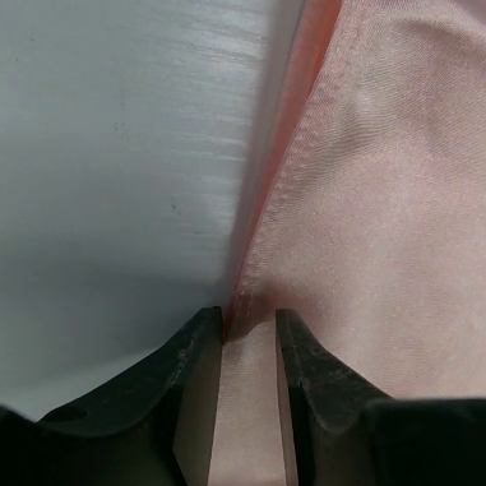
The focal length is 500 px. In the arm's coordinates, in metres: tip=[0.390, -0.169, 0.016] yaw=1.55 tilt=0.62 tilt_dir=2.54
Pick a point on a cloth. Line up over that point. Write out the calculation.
Cloth: pixel (462, 213)
Spot straight below the gripper: (244, 313)
Error right in the picture ≈ 0.076 m
Error up in the picture ≈ 0.024 m
Picture right, in the arm's axes = (cos(yaw), sin(yaw)) = (cos(1.55), sin(1.55)) = (0.021, 1.000)
Picture up, in the arm's axes = (-sin(yaw), cos(yaw)) = (-1.000, 0.021)
Move = error right · picture right + error up · picture up = 0.076 · (0.021, 1.000) + 0.024 · (-1.000, 0.021) = (-0.022, 0.077) m
Goal = tip + move = (0.390, -0.169) + (-0.022, 0.077) = (0.368, -0.092) m
Distance to move = √((-0.022)² + 0.077²) = 0.080 m
Lined up already (within 0.02 m)? 0.080 ≥ 0.02, so no
